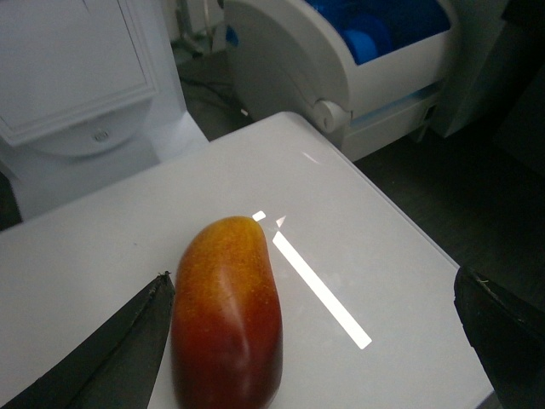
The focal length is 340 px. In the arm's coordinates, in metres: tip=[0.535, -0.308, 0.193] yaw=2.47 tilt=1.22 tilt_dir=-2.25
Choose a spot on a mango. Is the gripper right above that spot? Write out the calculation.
Mango: pixel (228, 319)
Where the gripper would land: (295, 390)
Error right in the picture ≈ -0.033 m
Error up in the picture ≈ 0.019 m
Picture right, in the arm's axes = (cos(yaw), sin(yaw)) = (cos(2.47), sin(2.47)) = (-0.783, 0.622)
Picture up, in the arm's axes = (-sin(yaw), cos(yaw)) = (-0.622, -0.783)
Move = error right × picture right + error up × picture up = -0.033 × (-0.783, 0.622) + 0.019 × (-0.622, -0.783) = (0.014, -0.035) m
Goal = tip + move = (0.535, -0.308) + (0.014, -0.035) = (0.549, -0.343) m
Length of the move = √(0.014² + (-0.035)²) = 0.038 m
Lined up (within 0.02 m)? 0.038 ≥ 0.02, so no
